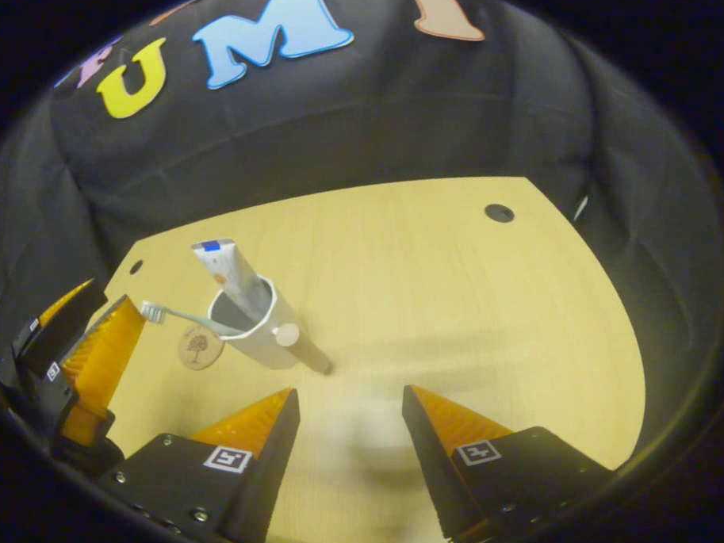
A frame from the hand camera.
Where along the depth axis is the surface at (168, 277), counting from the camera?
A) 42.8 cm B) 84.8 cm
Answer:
A
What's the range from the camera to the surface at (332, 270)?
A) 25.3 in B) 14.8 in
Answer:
B
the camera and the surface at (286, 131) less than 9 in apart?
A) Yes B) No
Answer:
B
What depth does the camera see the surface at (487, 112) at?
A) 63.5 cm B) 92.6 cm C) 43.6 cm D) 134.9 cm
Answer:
C
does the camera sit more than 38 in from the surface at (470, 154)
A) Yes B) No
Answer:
B
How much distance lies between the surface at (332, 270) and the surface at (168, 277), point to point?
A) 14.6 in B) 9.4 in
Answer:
A
